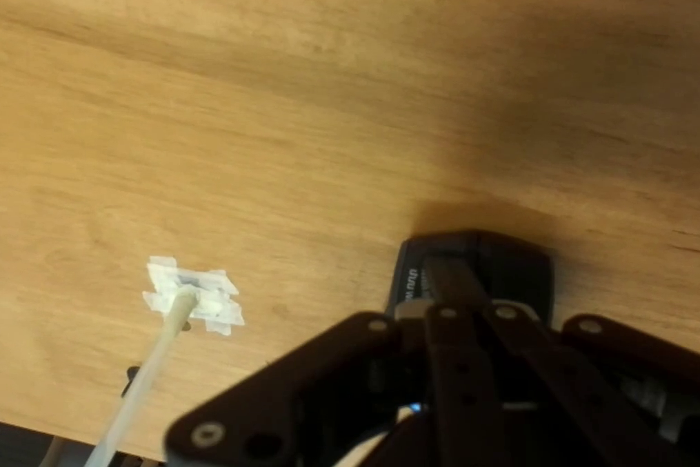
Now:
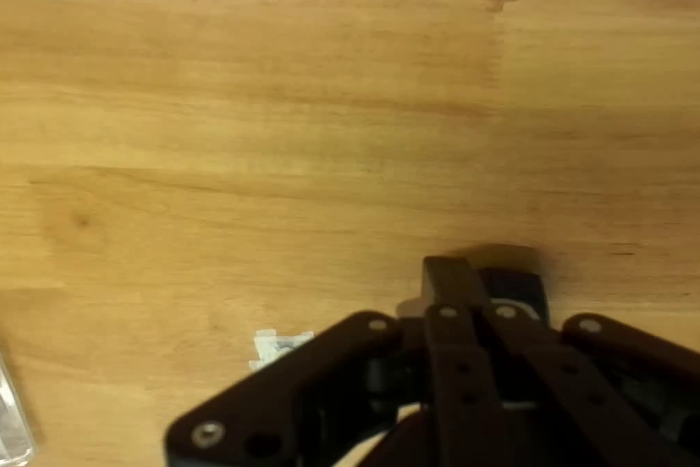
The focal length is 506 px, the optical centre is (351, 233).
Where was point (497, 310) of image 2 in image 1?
on the gripper
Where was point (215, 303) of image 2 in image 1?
[93, 209]
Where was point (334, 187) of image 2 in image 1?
[261, 66]
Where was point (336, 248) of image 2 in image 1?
[260, 164]
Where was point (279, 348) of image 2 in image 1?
[181, 284]
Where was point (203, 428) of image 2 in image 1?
on the gripper
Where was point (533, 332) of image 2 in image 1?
on the gripper
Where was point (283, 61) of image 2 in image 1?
out of view
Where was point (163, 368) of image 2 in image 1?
[35, 278]
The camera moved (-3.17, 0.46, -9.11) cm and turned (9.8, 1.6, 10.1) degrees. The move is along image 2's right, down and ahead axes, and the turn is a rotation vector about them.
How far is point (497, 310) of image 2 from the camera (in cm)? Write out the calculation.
In image 1: it moves with the camera, so can't triangulate
Depth ≈ 12.9 cm
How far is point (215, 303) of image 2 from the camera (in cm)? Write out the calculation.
In image 1: (93, 209)
Lens distortion: small
With the camera's turn undone = (93, 209) rotated by (-9.8, -1.6, -10.1) degrees = (79, 344)
Parallax in x = 79 − 215 = -136 px
Pixels from centre = 79 − 351 = -272 px
Depth = (focal length × move right − pixels from centre × move ahead) / parallax = (506 × (-3.17) − (-272) × (-9.11)) / (-136) = (-1604.02 − 2477.92) / (-136) = -4081.94 / (-136) = 30.0 cm
